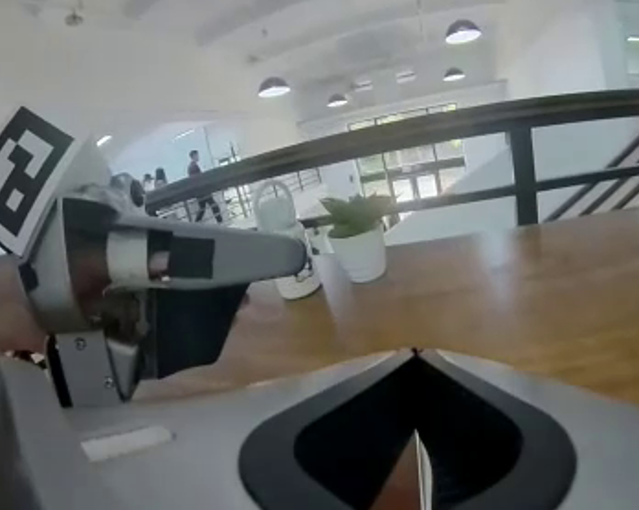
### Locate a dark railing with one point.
<573, 110>

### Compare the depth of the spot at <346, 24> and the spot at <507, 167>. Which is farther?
the spot at <346, 24>

